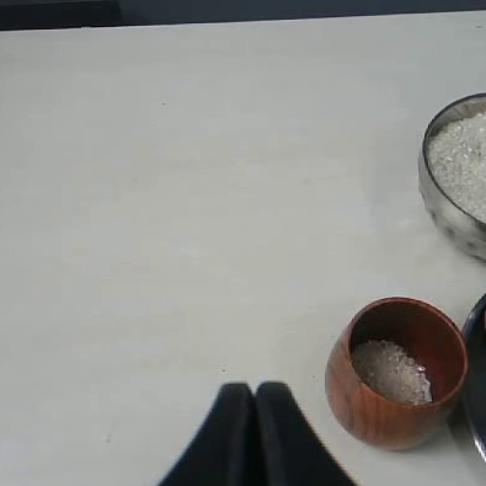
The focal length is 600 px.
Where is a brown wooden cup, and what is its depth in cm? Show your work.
Pixel: (386, 423)
Edge pixels: (362, 439), (429, 305)
Span in the image = sqrt((429 - 362)^2 + (439 - 305)^2) = 150 px
Actual span ≈ 8.6 cm
Depth = focal length * actual span / span in the image = 600 * 8.6 / 150 = 34.4 cm
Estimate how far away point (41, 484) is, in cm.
36.0
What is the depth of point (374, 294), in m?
0.44
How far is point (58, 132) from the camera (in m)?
0.52
